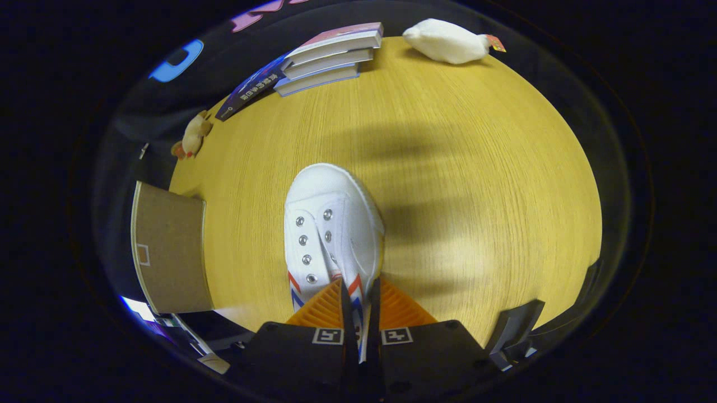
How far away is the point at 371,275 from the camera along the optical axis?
4.92 inches

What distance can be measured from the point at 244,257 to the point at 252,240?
0.116 ft

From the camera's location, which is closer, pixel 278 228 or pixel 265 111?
pixel 278 228

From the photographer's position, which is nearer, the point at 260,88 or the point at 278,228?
the point at 278,228

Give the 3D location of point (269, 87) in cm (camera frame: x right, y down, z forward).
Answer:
(-20.6, -30.4, 27.4)

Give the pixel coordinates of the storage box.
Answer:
[171, 249]

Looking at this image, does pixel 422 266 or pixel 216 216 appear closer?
pixel 422 266

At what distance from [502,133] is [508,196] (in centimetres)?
9.0

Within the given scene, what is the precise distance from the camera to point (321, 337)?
2.37 inches

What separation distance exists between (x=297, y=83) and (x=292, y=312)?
0.41 meters

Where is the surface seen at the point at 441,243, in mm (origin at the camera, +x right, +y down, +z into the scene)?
(70, 35, 152)

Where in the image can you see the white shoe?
(330,229)

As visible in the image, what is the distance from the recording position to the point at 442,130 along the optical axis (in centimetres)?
17.4

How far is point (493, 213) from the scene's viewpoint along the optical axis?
142 mm

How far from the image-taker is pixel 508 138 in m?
0.15

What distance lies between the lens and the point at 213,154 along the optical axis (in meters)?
0.31

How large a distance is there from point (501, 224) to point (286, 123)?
32.7cm

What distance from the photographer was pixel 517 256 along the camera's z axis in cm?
12.5

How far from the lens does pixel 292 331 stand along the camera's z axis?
0.203ft
